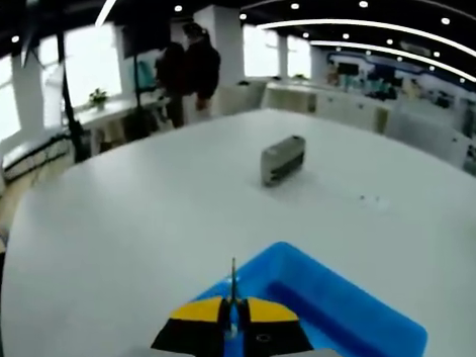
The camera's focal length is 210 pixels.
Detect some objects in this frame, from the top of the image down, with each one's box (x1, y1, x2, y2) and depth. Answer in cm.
- green potted plant: [89, 88, 108, 109], 227.8 cm
- white desk: [75, 95, 167, 156], 164.5 cm
- gray box: [261, 136, 306, 187], 37.2 cm

